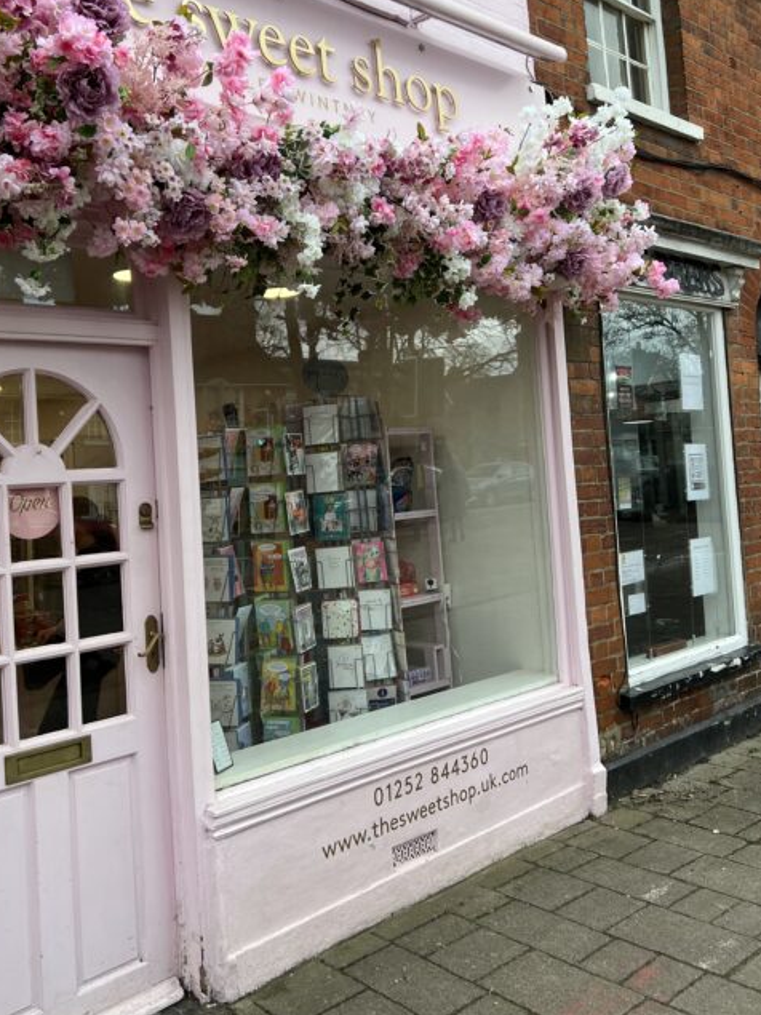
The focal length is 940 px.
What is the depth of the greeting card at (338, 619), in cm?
466.0
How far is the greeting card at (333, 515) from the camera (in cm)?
470.3
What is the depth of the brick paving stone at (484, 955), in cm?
357.6
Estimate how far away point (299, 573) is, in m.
4.547
